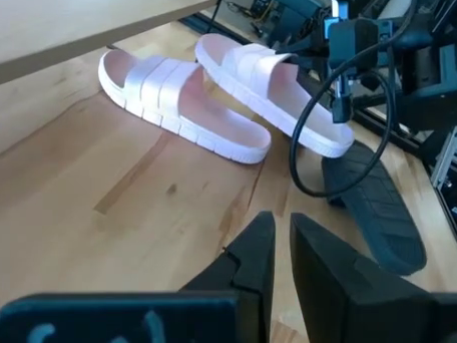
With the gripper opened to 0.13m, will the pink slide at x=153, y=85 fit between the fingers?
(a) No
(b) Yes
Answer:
b
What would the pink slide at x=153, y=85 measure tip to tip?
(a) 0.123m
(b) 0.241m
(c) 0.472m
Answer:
b
